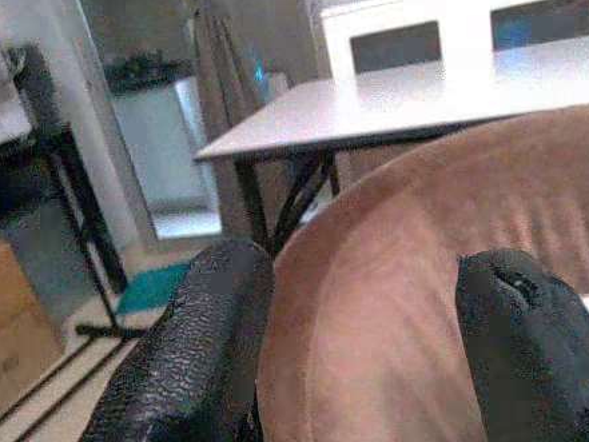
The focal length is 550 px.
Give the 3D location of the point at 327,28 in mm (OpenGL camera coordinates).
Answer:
(91, 511, -1448)

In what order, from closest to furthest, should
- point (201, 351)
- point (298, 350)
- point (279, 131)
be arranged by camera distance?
point (201, 351), point (298, 350), point (279, 131)

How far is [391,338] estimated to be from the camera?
562mm

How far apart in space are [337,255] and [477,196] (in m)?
0.192

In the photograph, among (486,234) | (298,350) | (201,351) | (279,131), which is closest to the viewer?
(201,351)

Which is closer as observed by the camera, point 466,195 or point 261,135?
point 466,195

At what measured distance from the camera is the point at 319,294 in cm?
55.6

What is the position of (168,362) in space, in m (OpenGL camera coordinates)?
(-0.015, -0.017, -0.065)

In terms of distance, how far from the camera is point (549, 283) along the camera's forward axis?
0.254ft

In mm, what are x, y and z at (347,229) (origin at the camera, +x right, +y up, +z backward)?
(62, -9, -620)

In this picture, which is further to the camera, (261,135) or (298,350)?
(261,135)

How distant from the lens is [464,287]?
0.097 meters

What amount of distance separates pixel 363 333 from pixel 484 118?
412 millimetres

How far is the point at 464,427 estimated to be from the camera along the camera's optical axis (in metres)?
0.603

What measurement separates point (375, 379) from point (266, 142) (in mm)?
512

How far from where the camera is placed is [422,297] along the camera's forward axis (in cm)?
59.8

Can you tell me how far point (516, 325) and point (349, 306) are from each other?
488mm

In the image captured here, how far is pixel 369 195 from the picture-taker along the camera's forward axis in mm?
663

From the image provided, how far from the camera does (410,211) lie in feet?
2.088

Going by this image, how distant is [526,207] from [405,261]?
166 mm

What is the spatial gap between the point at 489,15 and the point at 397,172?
2.757 ft

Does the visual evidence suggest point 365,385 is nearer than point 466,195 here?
Yes

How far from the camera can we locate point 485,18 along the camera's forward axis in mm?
1313
